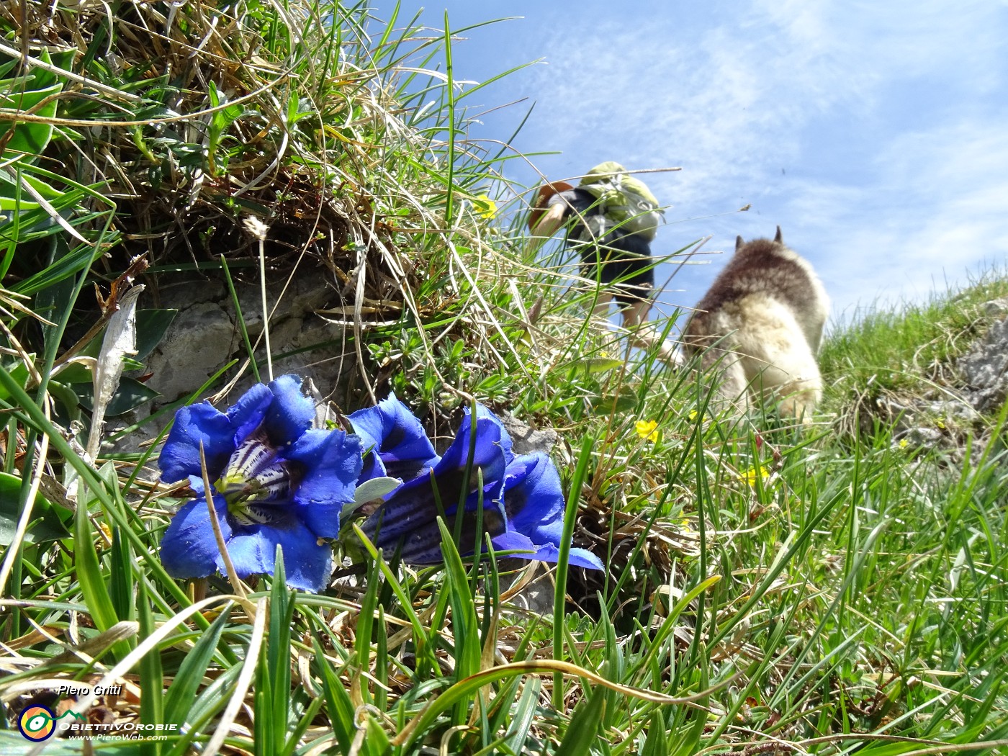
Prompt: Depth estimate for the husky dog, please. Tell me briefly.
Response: Roughly 111.2 inches.

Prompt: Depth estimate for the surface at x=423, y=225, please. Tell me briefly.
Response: Roughly 39.3 inches.

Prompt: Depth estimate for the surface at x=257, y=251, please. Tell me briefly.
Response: Roughly 36.6 inches.

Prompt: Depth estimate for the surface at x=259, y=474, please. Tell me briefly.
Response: Roughly 25.1 inches.

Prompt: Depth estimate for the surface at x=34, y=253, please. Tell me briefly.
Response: Roughly 30.8 inches.

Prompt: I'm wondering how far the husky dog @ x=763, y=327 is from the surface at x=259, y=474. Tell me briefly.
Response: I get 95.7 inches.

